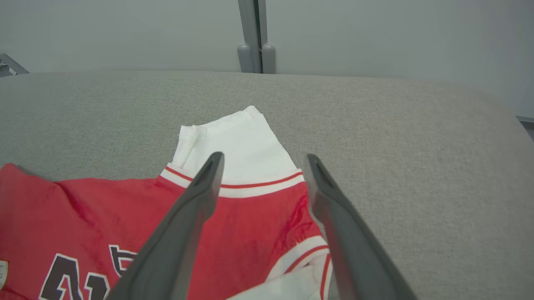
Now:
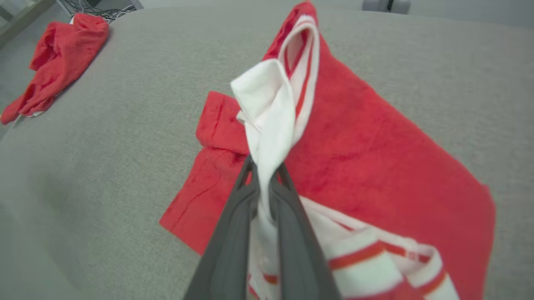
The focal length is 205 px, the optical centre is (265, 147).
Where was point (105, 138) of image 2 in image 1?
out of view
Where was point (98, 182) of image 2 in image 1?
out of view
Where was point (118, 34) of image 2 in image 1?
out of view
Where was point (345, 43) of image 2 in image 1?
[191, 117]
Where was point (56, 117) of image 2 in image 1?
out of view
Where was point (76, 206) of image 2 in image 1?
out of view
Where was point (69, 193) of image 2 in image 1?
out of view
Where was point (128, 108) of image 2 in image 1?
out of view
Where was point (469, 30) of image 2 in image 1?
[291, 90]
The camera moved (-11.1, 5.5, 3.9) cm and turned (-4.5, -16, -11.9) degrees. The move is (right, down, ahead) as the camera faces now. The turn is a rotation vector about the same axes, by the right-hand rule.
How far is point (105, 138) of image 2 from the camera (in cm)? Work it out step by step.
Match in image 1: out of view, so can't triangulate
Depth ≈ 27.3 cm
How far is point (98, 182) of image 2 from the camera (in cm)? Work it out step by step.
Match in image 1: out of view, so can't triangulate
Depth ≈ 24.6 cm
